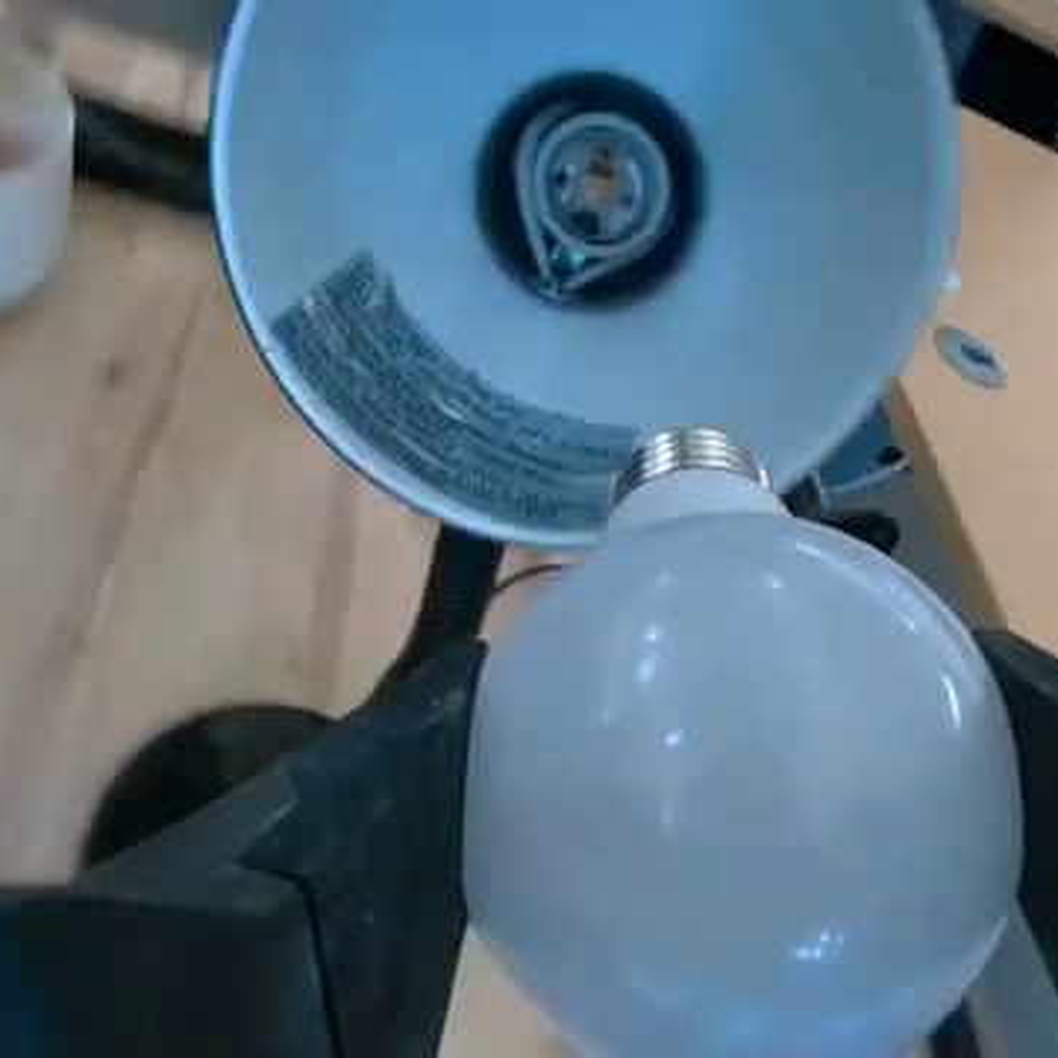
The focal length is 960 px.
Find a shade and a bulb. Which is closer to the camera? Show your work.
Shade: pixel (398, 351), depth ~ 20.5 cm
Bulb: pixel (718, 794), depth ~ 8.3 cm
Compare the depths: 8.3 < 20.5
Closer to the camera: bulb
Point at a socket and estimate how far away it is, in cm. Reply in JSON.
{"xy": [595, 192], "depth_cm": 22.9}
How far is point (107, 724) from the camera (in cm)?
39.3
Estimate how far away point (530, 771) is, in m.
0.088
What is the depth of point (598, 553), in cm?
10.1
